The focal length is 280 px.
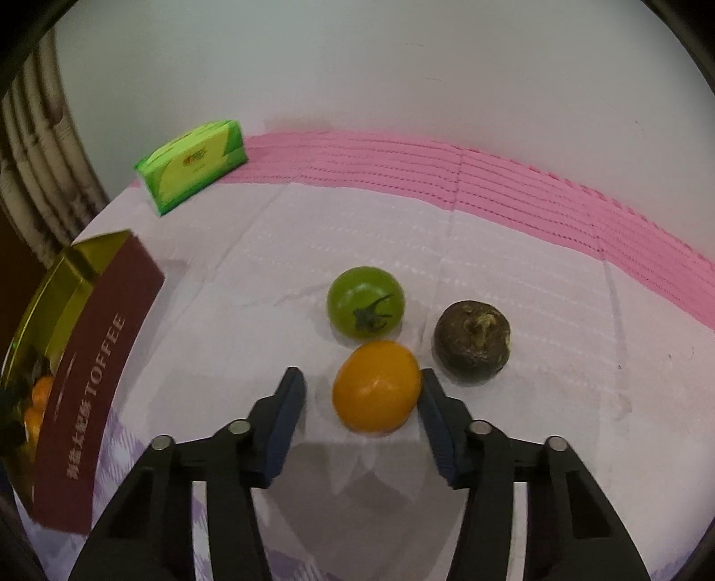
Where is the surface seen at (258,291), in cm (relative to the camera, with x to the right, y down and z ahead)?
(-6.3, -0.8, 16.7)

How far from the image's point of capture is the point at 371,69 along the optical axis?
9.64 inches

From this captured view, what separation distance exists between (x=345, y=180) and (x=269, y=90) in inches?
9.39

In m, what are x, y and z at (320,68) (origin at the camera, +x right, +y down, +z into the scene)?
(-0.050, -0.307, 0.259)

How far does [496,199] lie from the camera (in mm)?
214

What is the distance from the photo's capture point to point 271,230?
20.5cm

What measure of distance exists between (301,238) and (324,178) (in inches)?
3.67

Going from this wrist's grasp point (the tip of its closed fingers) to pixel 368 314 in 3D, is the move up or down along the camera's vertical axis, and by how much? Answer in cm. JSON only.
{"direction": "up", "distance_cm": 3.2}

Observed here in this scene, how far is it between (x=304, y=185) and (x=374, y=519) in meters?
0.26

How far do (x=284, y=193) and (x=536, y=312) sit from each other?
229mm

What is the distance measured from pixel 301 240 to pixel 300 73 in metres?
0.28

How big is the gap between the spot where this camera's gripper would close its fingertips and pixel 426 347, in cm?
3.8

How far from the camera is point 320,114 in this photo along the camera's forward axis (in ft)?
1.04

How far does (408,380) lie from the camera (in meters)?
0.10

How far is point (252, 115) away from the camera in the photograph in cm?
34.5

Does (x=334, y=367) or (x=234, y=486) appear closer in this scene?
(x=234, y=486)

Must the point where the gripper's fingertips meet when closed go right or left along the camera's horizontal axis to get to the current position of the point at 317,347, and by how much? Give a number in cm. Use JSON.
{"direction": "left", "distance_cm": 2.2}

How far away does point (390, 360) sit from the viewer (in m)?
0.10

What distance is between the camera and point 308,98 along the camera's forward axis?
0.985 feet

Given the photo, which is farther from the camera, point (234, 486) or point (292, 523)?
point (292, 523)

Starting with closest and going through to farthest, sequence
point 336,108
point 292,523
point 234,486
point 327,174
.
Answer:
point 234,486 < point 292,523 < point 327,174 < point 336,108

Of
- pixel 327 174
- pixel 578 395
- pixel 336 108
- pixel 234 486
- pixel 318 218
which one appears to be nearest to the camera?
pixel 234 486

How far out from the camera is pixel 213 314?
15.9cm

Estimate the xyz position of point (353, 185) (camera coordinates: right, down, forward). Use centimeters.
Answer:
(-0.5, -10.8, 23.6)

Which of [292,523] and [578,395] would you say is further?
[578,395]

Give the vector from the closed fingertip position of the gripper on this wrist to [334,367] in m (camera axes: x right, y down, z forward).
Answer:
(-0.013, -0.004, 0.005)

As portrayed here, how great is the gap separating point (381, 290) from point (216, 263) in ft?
0.45
